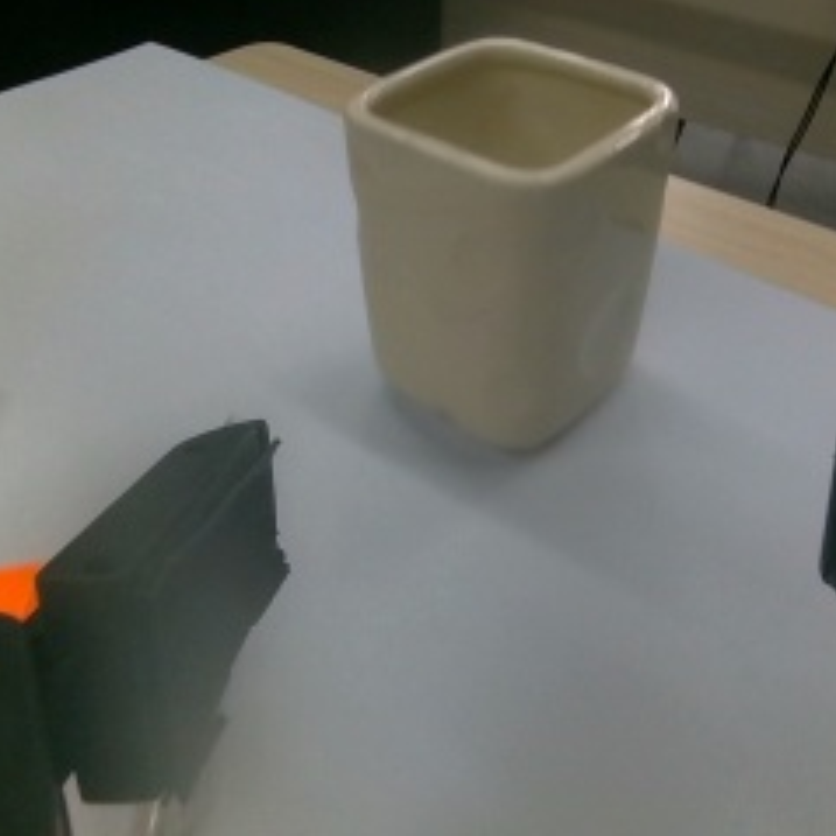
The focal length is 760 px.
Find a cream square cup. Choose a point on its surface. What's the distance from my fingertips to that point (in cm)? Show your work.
Where the fingertips would meet: pixel (545, 459), depth ≈ 11.2 cm
Cream square cup: pixel (508, 138), depth ≈ 26.8 cm
Forward = object depth - fingertip depth = 26.8 - 11.2 = 15.6 cm
Right of the fingertips ≈ 0.0 cm
Down from the fingertips ≈ -10.4 cm
Straight-line distance = √(forward² + right² + down²) = √(15.6² + 0.0² + (-10.4)²) = 18.7 cm
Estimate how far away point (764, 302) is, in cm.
33.5
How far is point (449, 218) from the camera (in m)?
0.209
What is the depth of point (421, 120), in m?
0.251
